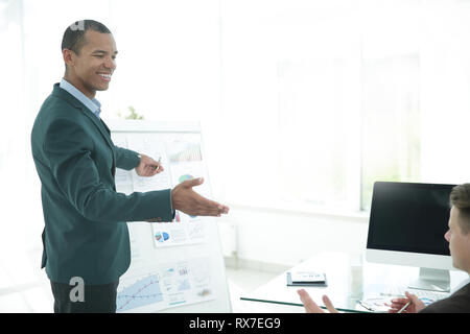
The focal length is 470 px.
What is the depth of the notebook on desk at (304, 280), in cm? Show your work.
Endpoints: (286, 279), (326, 279)
Physical size: about 18.4 cm
Size in the image = 326 - 286 = 40 px
Depth = focal length * physical size / size in the image = 470 * 18.4 / 40 = 216.2 cm
